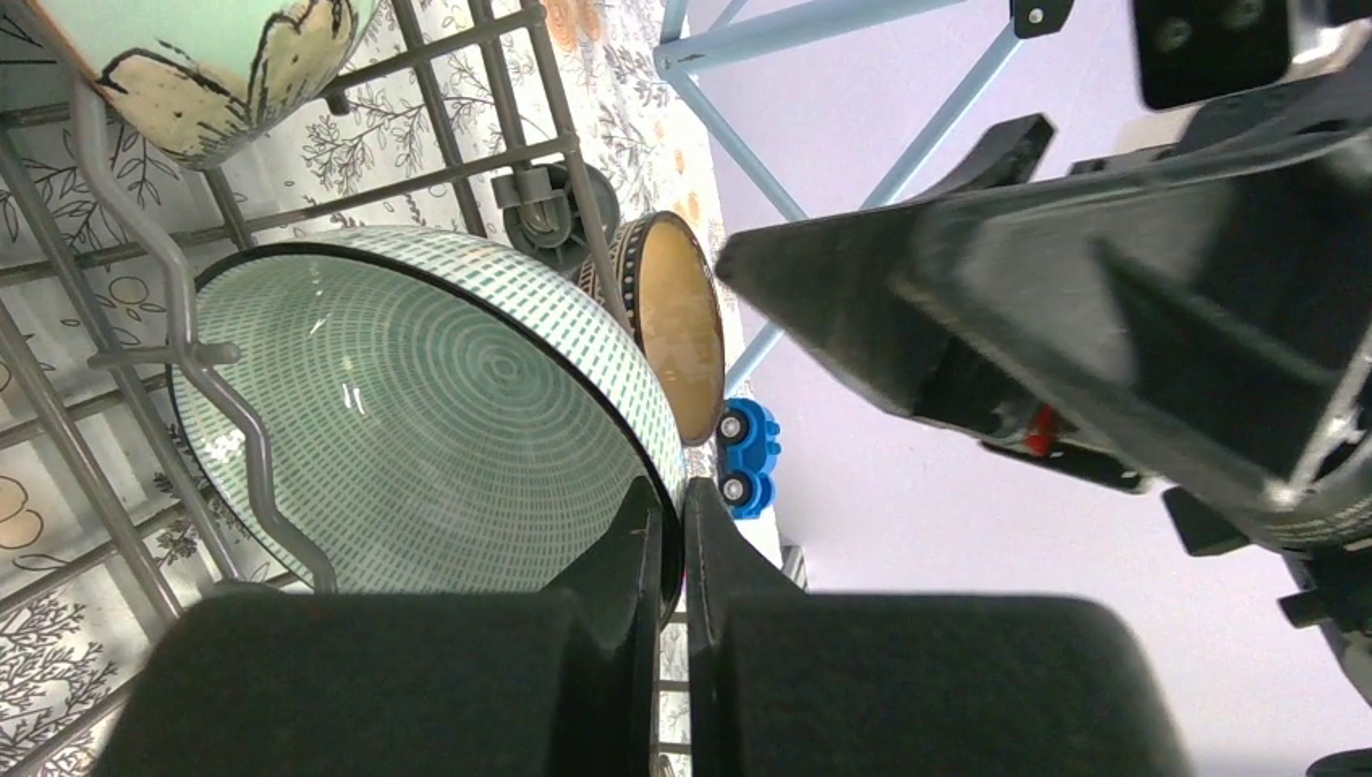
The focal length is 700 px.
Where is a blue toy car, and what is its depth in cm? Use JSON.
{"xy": [749, 458], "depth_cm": 54.1}
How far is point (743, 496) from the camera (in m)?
0.536
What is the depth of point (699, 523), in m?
0.110
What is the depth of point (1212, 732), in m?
0.724
